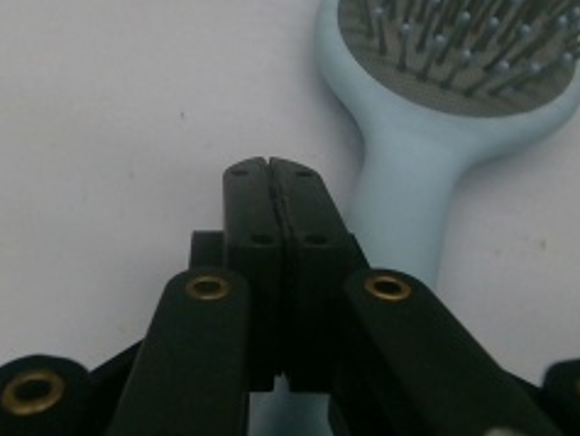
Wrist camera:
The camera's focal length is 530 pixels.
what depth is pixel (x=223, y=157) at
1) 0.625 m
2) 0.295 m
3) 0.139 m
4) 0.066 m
3)
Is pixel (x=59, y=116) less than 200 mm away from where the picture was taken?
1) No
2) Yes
2)
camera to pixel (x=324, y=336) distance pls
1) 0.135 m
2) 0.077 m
2)
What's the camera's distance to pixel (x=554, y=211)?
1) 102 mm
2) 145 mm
2)
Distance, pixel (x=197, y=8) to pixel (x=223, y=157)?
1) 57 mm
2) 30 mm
1)
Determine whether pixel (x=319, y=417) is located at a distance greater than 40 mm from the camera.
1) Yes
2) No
1)
